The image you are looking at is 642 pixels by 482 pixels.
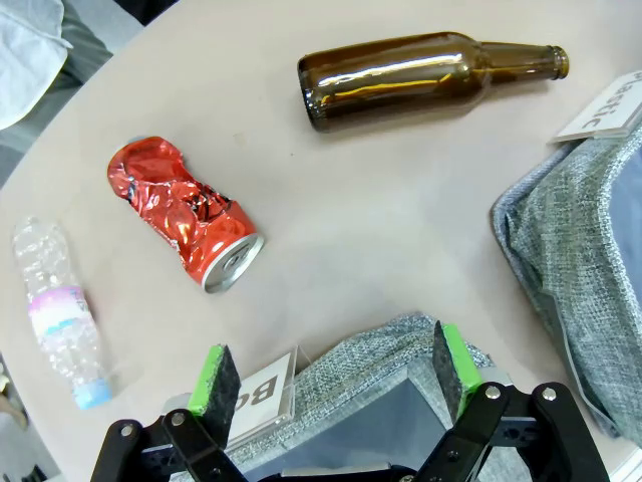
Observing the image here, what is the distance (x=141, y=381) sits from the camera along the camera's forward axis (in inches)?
10.21

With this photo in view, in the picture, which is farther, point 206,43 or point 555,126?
point 206,43

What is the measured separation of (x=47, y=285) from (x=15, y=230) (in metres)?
0.059

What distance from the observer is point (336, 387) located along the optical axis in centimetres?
17.1

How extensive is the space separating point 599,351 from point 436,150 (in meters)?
0.169

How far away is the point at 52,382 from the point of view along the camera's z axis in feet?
0.901

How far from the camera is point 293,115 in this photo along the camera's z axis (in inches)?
10.22

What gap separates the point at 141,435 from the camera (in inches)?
3.32

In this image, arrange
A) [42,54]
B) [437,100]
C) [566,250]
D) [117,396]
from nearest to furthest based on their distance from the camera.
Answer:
[566,250] < [437,100] < [117,396] < [42,54]

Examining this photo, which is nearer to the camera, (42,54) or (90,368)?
(90,368)

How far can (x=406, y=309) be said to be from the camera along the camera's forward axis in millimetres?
236

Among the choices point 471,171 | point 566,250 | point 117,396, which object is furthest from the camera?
point 117,396

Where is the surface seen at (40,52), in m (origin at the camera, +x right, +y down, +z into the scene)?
(-0.412, -0.285, 0.362)

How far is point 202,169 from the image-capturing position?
26.6 cm

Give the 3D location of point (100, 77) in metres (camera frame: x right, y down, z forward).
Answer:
(-0.224, -0.172, 0.295)

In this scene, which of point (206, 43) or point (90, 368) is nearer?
point (90, 368)

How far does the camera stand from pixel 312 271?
24.7 centimetres

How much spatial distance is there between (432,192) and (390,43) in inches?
4.08

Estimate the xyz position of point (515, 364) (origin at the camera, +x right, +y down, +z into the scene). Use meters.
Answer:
(0.136, 0.082, 0.220)

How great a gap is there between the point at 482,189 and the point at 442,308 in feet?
0.285

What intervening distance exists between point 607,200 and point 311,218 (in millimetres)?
183

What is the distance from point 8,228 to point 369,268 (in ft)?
1.277

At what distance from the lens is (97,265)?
0.274 metres
